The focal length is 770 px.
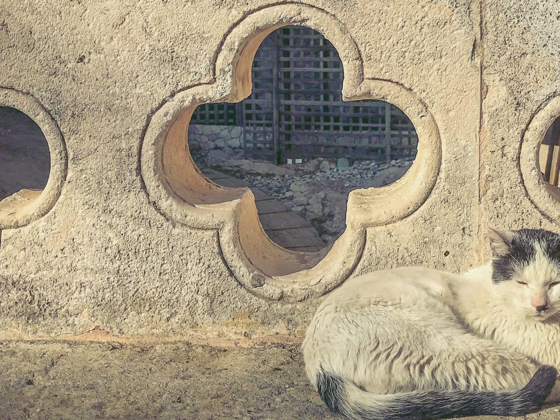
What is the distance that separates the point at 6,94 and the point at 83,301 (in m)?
0.81

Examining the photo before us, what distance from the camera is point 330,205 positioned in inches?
389

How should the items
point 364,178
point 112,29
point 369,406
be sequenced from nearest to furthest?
point 369,406 → point 112,29 → point 364,178

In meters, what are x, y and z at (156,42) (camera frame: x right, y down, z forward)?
(-0.43, -0.59, 2.72)

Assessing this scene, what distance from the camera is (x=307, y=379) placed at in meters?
2.57

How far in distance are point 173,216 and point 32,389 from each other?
734 millimetres

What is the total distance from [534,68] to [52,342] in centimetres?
201

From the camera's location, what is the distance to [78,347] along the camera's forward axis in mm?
2907

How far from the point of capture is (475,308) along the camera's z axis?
2.52 m

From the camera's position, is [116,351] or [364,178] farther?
[364,178]

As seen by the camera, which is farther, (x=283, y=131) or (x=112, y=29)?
(x=283, y=131)

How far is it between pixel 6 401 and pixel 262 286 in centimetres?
92

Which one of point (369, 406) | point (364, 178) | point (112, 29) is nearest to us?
point (369, 406)

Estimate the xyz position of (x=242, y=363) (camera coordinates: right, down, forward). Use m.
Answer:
(-0.13, 0.53, 2.74)

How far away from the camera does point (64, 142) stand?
2.83m

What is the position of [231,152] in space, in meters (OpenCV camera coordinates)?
(-0.86, -1.05, 13.98)

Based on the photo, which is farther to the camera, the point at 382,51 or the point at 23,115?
the point at 23,115

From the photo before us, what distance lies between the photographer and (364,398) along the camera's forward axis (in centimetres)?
228

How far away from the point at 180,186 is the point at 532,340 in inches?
55.2

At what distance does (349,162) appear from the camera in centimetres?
1389

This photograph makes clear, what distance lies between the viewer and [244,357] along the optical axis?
2782 millimetres

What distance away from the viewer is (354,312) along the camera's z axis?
7.93 feet

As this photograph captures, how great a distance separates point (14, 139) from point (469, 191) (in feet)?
30.2
